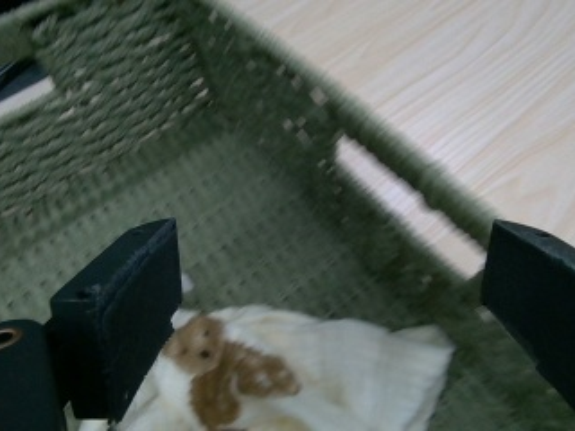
[request] If I'm looking through this camera, how far away is the point at column 241, row 69? Use cm. Use a full sentence.
[reply] The depth of the point at column 241, row 69 is 20.9 cm.
[request] Which one's further back, the crumpled cream cloth at column 313, row 369 or the point at column 0, row 85? Use a full sentence.
[reply] Of the crumpled cream cloth at column 313, row 369 and the point at column 0, row 85, the one sitting further away is the point at column 0, row 85.
[request] distance camera the point at column 263, row 349
Use cm. Use a full sentence.
[reply] Judging by eye, the point at column 263, row 349 is 19.2 cm from the camera.
